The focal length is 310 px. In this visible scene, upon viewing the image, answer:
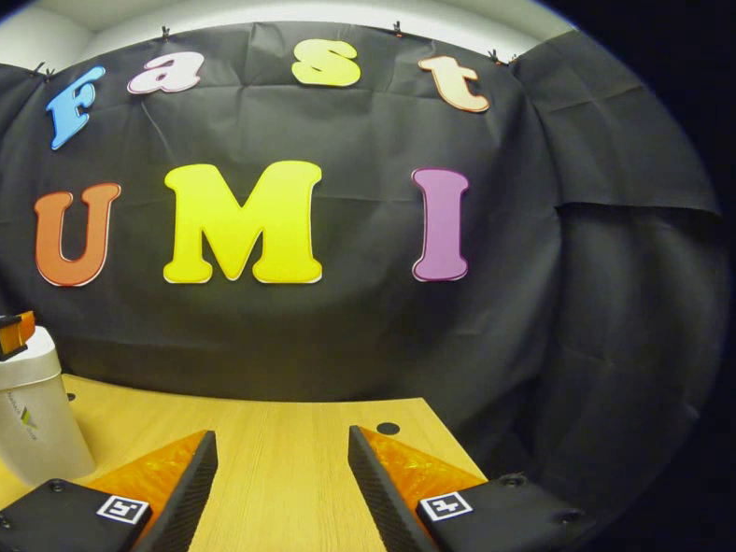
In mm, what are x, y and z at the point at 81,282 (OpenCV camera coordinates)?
(-697, 0, 488)

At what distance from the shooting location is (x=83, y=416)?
1.235 ft

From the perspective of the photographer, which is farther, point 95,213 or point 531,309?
point 531,309

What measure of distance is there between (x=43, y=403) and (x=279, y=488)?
0.424 m

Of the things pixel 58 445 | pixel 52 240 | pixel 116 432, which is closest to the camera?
pixel 58 445

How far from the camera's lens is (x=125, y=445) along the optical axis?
1.159ft

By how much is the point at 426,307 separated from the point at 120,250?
0.760 metres

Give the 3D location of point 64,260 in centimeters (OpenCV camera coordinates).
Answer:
(-75.3, -7.3, 46.6)

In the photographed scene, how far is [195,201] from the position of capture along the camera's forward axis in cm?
56.9

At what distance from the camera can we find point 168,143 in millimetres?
544

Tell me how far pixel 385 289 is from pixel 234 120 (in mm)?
594

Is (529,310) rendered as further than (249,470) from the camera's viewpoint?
Yes

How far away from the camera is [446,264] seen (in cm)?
71.1

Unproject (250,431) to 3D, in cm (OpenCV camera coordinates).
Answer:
(-23.4, 38.5, 52.8)

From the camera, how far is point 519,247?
761 millimetres

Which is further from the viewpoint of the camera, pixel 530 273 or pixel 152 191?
pixel 530 273

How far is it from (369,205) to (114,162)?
647 mm

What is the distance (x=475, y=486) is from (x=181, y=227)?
69.8 centimetres

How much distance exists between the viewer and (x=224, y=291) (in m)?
0.604

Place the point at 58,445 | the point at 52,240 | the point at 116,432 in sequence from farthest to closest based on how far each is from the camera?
the point at 52,240, the point at 116,432, the point at 58,445

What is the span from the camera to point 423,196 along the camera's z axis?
68.5 cm

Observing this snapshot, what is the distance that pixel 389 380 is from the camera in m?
0.735

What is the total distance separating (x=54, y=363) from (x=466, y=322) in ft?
2.864
